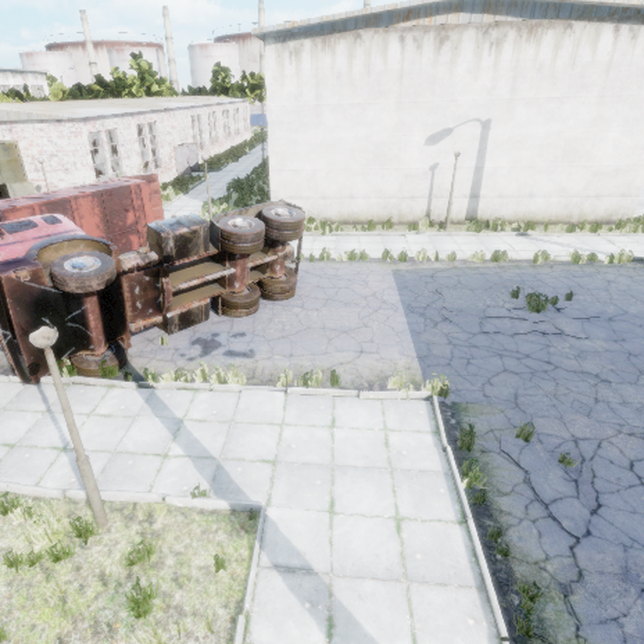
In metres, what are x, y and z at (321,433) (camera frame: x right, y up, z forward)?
(-0.05, -2.14, 8.53)

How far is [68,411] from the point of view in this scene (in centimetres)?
552

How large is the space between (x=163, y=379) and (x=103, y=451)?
2.38m

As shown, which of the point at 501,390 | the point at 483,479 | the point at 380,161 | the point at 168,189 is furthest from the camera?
the point at 168,189

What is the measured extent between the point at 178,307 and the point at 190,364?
1.94 metres

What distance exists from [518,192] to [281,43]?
12.2 meters

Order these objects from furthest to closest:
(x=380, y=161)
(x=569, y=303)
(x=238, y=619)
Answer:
(x=380, y=161) > (x=569, y=303) > (x=238, y=619)

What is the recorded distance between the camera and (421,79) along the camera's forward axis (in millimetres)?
18989

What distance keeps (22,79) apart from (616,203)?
77.0 meters

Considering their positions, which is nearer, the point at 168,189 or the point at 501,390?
the point at 501,390

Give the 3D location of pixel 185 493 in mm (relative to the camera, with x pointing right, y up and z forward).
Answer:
(-2275, -2832, 7130)

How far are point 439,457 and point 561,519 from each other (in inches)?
76.4

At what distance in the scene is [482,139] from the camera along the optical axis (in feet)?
65.7

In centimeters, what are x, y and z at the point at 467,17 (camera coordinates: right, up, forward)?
(556, 1189, 1802)

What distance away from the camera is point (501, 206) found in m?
21.3

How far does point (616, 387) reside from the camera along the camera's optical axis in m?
10.1

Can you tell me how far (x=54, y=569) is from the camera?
5.54 metres

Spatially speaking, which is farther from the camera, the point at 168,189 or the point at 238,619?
the point at 168,189

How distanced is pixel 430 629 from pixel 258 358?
670 centimetres

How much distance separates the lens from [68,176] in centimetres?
2218

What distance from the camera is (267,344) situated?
11472mm

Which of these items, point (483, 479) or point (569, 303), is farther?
point (569, 303)

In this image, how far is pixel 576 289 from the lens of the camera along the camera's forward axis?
1491 cm
